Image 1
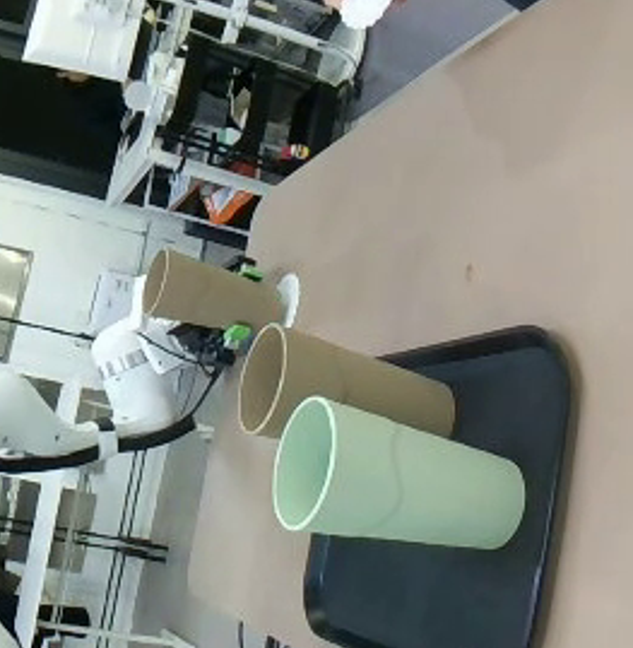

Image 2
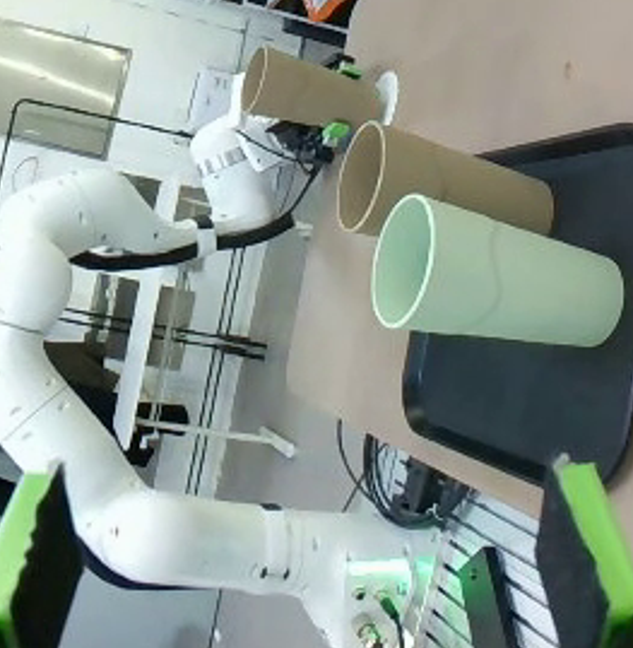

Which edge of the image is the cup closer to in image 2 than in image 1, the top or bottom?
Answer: top
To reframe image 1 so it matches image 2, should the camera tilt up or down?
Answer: down
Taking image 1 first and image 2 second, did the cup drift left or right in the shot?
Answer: right
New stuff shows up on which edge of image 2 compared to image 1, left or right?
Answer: left
